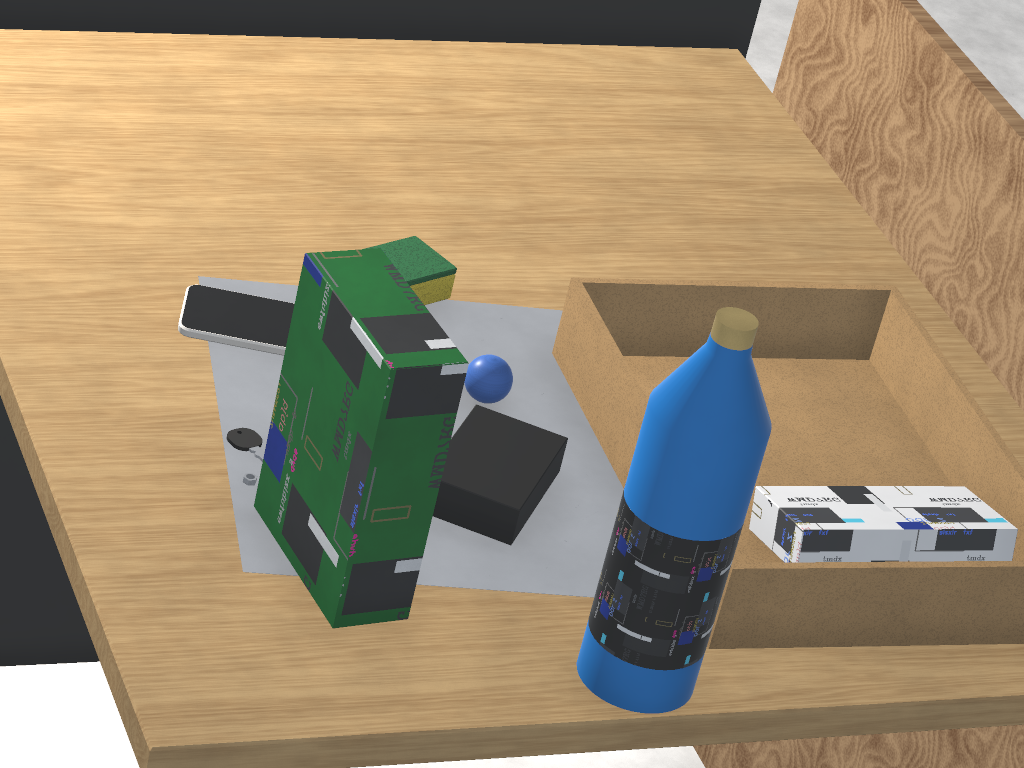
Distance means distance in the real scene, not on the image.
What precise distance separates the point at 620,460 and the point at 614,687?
0.301 m

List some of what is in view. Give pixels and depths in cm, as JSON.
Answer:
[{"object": "bottle", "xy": [678, 525], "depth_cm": 228.9}, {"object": "key", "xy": [246, 441], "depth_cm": 255.7}]

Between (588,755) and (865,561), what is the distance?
42.55 inches

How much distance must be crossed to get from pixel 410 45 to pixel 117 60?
0.308 meters

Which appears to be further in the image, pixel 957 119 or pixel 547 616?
pixel 957 119

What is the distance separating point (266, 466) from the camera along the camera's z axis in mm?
2464

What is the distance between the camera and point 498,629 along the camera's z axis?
242.5 cm

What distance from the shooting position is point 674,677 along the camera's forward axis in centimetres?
236.5

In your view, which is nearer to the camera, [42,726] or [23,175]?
[23,175]

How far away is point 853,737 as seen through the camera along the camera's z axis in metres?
3.280

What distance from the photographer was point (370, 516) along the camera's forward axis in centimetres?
233.5

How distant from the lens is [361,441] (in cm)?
231.5

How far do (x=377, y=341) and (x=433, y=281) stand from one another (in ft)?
1.619

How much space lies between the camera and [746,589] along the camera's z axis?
2.435m

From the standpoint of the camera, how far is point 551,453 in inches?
101.43

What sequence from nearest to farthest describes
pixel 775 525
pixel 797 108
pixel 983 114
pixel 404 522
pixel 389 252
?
pixel 404 522, pixel 775 525, pixel 389 252, pixel 983 114, pixel 797 108

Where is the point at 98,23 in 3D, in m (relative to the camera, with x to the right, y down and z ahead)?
(-0.387, -0.337, 3.084)

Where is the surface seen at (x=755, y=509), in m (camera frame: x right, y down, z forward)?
(0.191, 0.099, 2.589)
